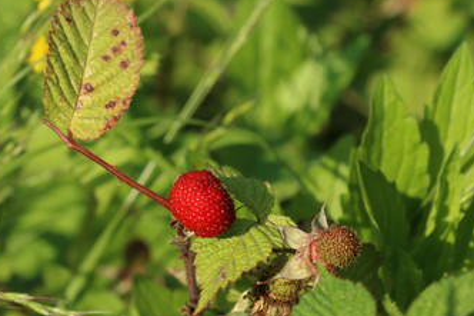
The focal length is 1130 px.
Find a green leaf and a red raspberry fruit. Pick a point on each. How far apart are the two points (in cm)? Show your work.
Green leaf: pixel (92, 65), depth ≈ 28.2 cm
Red raspberry fruit: pixel (202, 203), depth ≈ 25.6 cm
Difference in the image plane ≈ 4.2 cm
Depth difference = 28.2 − 25.6 = 2.6 cm
Straight-line distance = √(difference in the image plane² + depth difference²) = √(4.2² + 2.6²) = 4.9 cm
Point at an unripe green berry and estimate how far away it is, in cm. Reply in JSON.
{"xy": [339, 246], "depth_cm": 26.1}
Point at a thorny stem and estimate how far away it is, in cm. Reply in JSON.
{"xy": [193, 309], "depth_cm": 28.9}
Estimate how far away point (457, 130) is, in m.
0.33
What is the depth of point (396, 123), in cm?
32.4
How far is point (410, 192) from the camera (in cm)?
33.1
